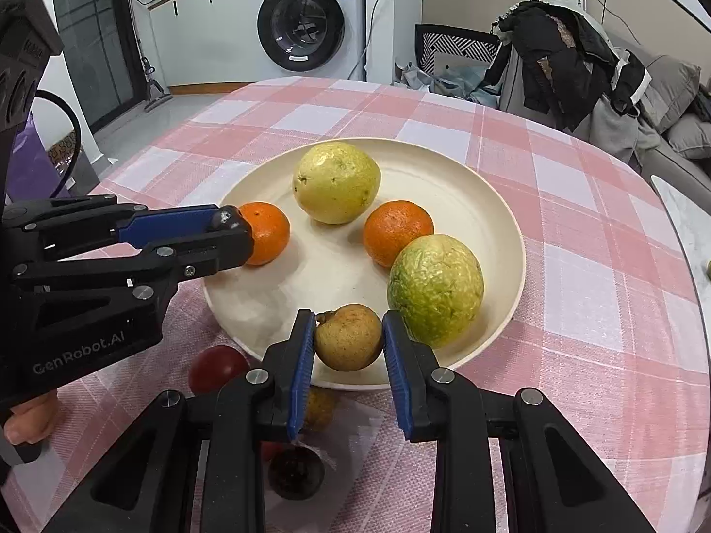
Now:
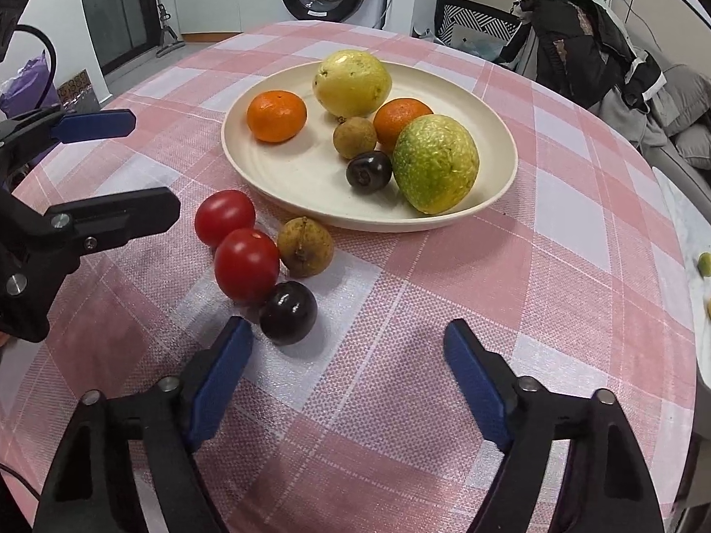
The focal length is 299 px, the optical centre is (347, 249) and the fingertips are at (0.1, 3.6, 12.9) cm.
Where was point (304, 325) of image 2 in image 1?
[310, 487]
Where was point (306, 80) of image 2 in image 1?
[288, 172]
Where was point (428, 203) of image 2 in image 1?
[429, 344]
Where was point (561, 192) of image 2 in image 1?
[571, 267]
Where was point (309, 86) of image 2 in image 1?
[290, 185]
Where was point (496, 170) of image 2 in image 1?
[503, 273]
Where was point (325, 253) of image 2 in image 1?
[326, 417]
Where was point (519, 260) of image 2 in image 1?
[528, 372]
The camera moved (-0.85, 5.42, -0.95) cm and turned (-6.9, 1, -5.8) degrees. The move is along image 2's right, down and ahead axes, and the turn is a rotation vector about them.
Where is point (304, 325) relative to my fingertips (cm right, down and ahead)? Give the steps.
Same point in image 1: (310, 487)
Lens distortion: too large to triangulate
Estimated depth ≈ 11.3 cm
Right of the camera = (x - centre x) × depth / focal length = (304 - 347) × 11.3 / 299 = -1.6 cm
Down from the camera = (y - centre y) × depth / focal length = (325 - 249) × 11.3 / 299 = 2.9 cm
From the fingertips = (right, down, depth) - fingertips = (-1.6, 2.9, 11.3) - (0.1, 3.6, 12.9) = (-1.7, -0.7, -1.6) cm
Is that point where the fingertips would close? maybe
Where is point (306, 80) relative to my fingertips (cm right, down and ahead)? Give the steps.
Same point in image 1: (288, 172)
Lens distortion: too large to triangulate
Estimated depth ≈ 23.1 cm
Right of the camera ≈ -3.5 cm
Down from the camera ≈ -14.9 cm
From the fingertips = (right, down, depth) - fingertips = (-3.5, -14.9, 23.1) - (0.1, 3.6, 12.9) = (-3.6, -18.5, 10.2) cm
Is that point where the fingertips would close? no
